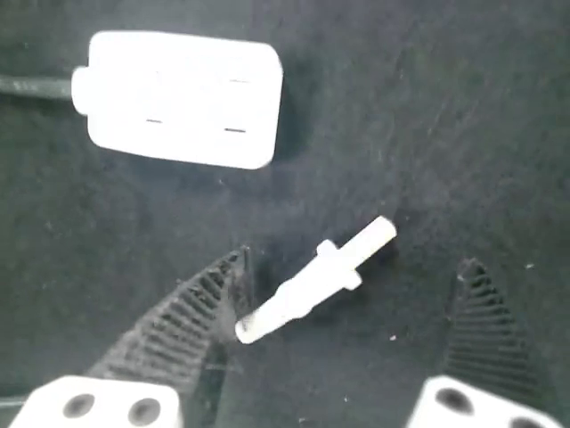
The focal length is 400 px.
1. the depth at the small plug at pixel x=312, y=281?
Estimated at 11.7 centimeters.
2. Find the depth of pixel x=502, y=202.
It's about 11.9 centimeters away.
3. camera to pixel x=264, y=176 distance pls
Around 12.3 centimeters.
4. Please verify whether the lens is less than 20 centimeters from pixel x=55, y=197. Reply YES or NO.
YES.
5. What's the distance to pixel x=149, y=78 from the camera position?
Roughly 10.1 centimeters from the viewpoint.
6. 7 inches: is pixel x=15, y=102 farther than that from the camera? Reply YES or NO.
NO.
